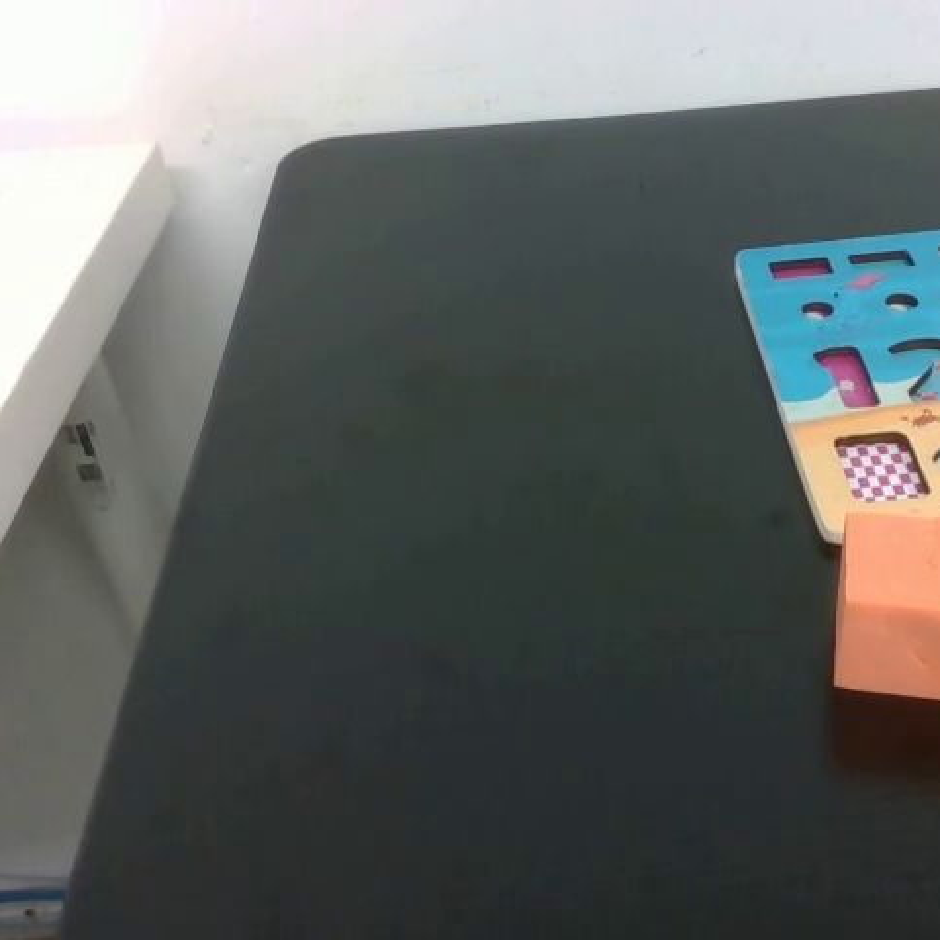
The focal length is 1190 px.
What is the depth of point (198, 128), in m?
0.651
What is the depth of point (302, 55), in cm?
63.3
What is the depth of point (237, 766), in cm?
33.1
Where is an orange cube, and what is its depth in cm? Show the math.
Location: (907, 602)
Opposite edges: (903, 695), (917, 516)
Apparent size = √((917 − 903)² + (695 − 516)²) = 180 px
Actual size ≈ 5.2 cm
Depth = focal length × actual size ÷ apparent size = 1190 × 5.2 ÷ 180 = 34.4 cm
